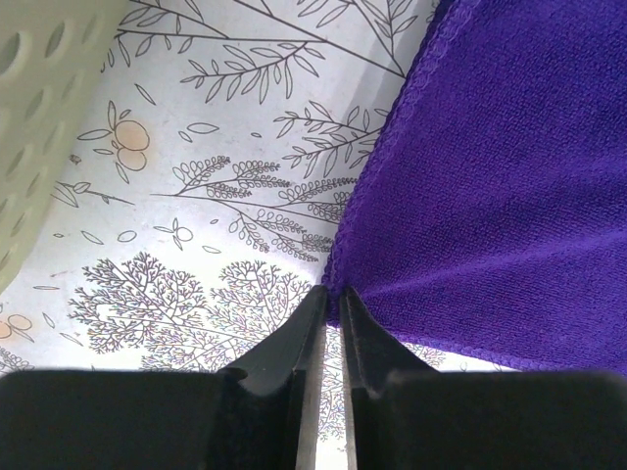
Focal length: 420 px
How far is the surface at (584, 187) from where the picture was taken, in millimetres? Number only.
134
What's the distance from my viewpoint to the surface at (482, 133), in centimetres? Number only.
12.8
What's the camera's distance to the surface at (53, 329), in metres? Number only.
0.174
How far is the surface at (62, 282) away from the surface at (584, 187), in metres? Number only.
0.189
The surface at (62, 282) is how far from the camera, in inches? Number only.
6.4
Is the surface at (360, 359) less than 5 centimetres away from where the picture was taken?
No.
